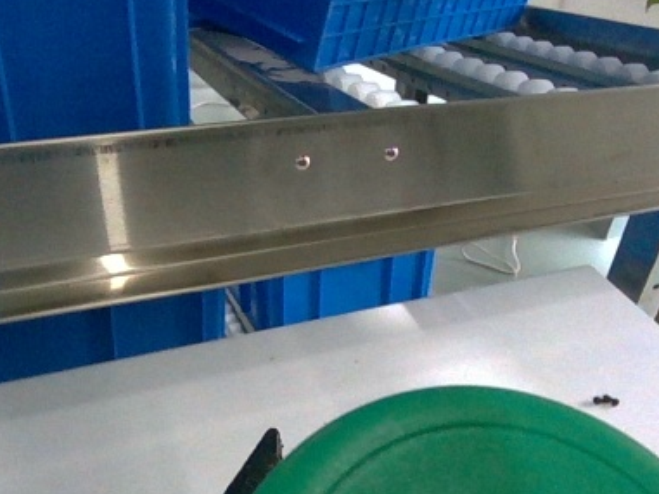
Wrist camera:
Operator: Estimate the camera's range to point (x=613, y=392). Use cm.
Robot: about 48.7cm
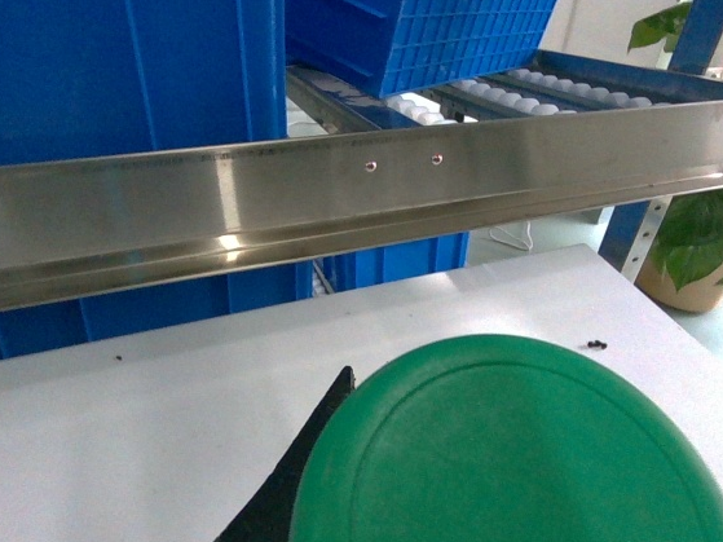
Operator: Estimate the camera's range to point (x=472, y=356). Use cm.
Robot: about 8.6cm
